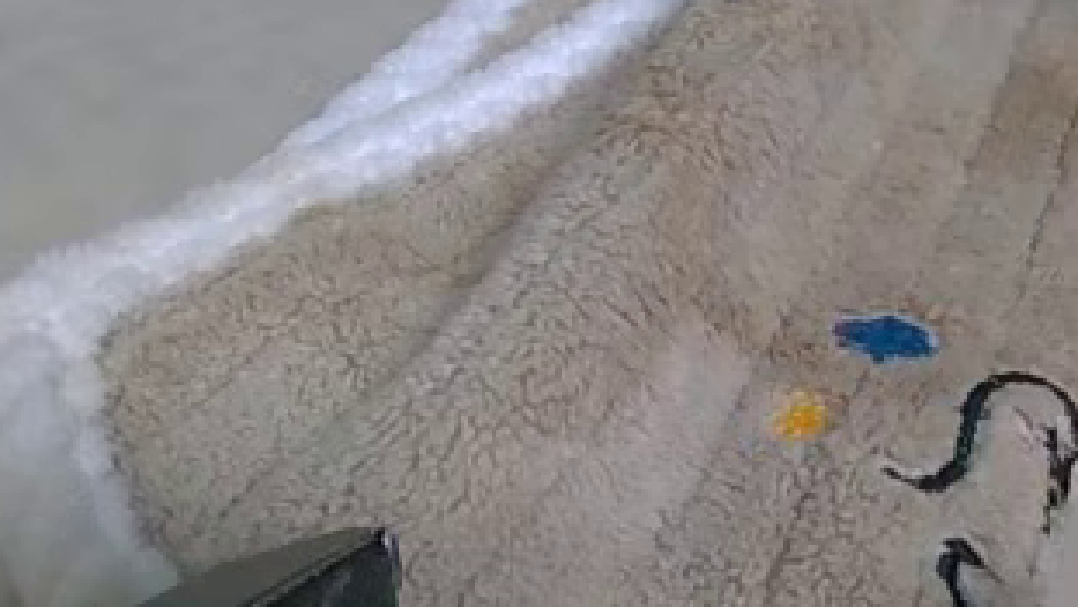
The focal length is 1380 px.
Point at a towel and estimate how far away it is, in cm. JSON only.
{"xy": [705, 289], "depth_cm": 14.6}
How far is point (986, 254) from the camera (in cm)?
17.4
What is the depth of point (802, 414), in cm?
14.2
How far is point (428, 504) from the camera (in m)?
0.111
